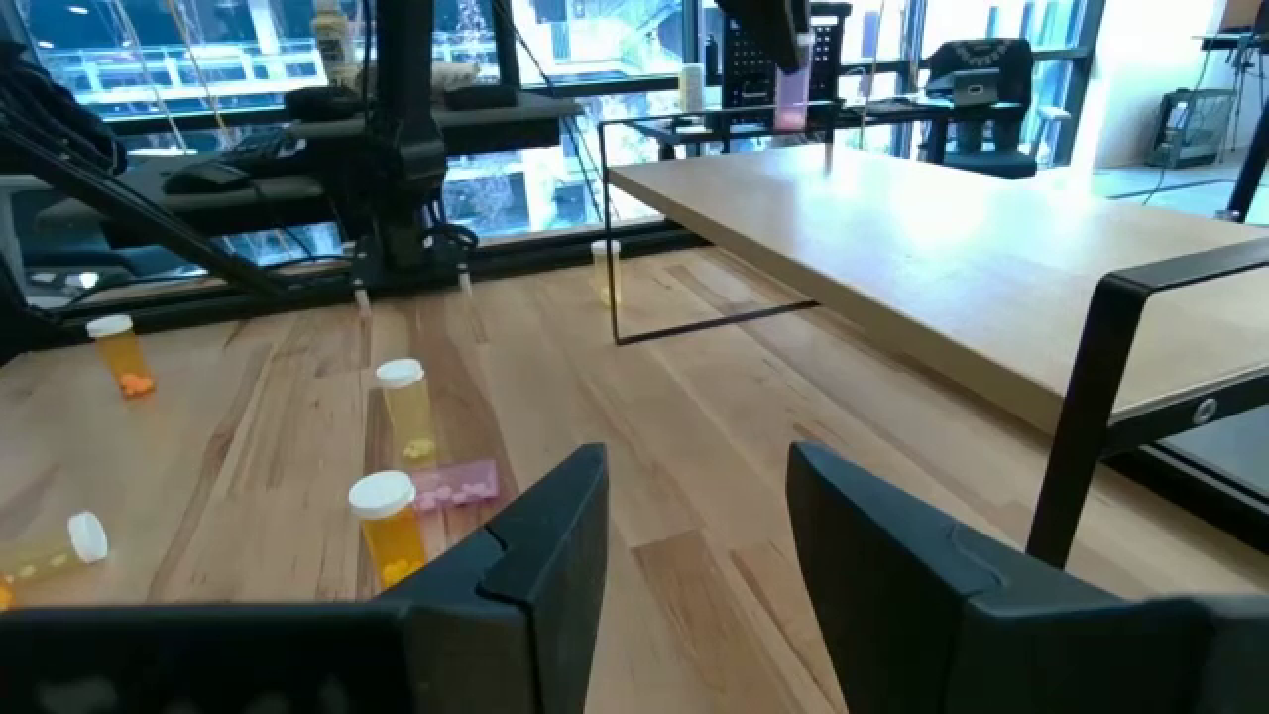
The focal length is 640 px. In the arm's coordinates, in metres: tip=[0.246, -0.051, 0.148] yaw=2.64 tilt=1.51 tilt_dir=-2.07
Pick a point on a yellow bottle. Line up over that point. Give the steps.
Yellow bottle: at (381, 494)
Going straight down, the gripper lands: below the picture
Error right in the picture ≈ -0.129 m
Error up in the picture ≈ 0.133 m
Picture right, in the arm's axes = (cos(yaw), sin(yaw)) = (cos(2.64), sin(2.64)) = (-0.877, 0.481)
Picture up, in the arm's axes = (-sin(yaw), cos(yaw)) = (-0.481, -0.877)
Move = error right × picture right + error up × picture up = -0.129 × (-0.877, 0.481) + 0.133 × (-0.481, -0.877) = (0.049, -0.179) m
Goal = tip + move = (0.246, -0.051) + (0.049, -0.179) = (0.295, -0.230) m
Distance to move = √(0.049² + (-0.179)²) = 0.186 m
Already lined up (within 0.02 m)? 0.186 ≥ 0.02, so no
